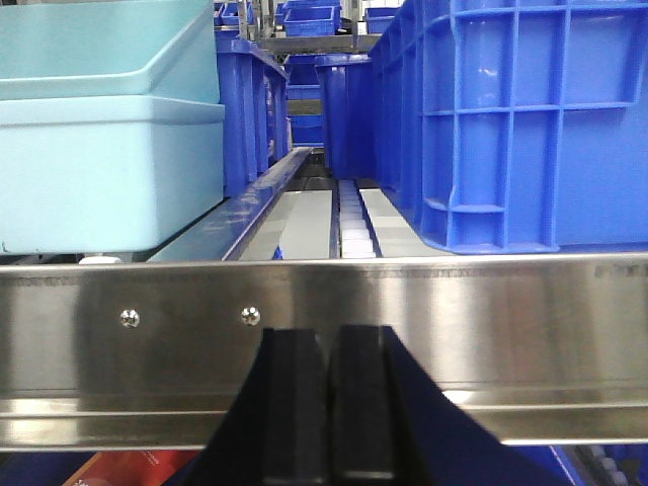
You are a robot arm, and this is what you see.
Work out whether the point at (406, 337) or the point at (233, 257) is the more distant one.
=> Of the pair the point at (406, 337) and the point at (233, 257), the one farther out is the point at (233, 257).
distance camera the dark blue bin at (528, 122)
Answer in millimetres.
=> Measured from the camera, the dark blue bin at (528, 122) is 276 mm away.
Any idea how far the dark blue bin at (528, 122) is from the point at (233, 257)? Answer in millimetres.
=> The distance of the dark blue bin at (528, 122) from the point at (233, 257) is about 182 mm.
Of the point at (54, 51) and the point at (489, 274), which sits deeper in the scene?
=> Depth comparison of the point at (54, 51) and the point at (489, 274): the farther is the point at (54, 51).
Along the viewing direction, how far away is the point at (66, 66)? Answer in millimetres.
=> The camera is separated from the point at (66, 66) by 509 mm.
